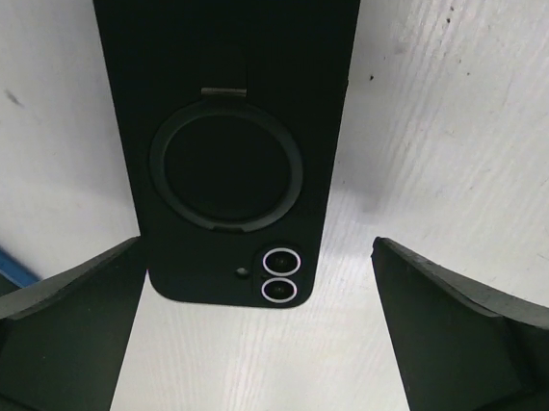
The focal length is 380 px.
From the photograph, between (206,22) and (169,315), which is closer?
(206,22)

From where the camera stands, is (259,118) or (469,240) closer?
(259,118)

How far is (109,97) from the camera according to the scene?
4.97 inches

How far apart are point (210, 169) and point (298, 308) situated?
93 mm

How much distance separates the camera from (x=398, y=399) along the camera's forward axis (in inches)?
9.34

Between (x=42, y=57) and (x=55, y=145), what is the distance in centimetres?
3.3

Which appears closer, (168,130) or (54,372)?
(54,372)

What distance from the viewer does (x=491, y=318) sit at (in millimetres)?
74

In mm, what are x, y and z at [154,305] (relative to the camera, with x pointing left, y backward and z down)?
(62, -194, 52)

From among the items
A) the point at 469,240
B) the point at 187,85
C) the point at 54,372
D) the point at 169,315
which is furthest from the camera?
the point at 169,315

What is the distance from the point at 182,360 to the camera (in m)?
0.225

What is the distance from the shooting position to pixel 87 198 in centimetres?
15.4

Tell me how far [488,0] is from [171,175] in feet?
0.357

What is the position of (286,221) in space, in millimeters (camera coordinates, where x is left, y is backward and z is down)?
(-4, -143, 6)

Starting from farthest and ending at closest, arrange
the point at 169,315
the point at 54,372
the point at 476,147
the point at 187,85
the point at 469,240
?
the point at 169,315, the point at 469,240, the point at 476,147, the point at 187,85, the point at 54,372

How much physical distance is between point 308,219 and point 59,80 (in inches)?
3.91

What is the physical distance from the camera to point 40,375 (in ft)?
0.256

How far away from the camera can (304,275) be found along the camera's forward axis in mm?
160

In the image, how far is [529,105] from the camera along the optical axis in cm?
12.1

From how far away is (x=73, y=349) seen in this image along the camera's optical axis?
91 millimetres

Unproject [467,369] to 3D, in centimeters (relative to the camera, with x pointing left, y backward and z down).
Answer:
(-4.2, -8.2, 3.5)

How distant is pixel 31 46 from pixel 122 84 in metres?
0.037
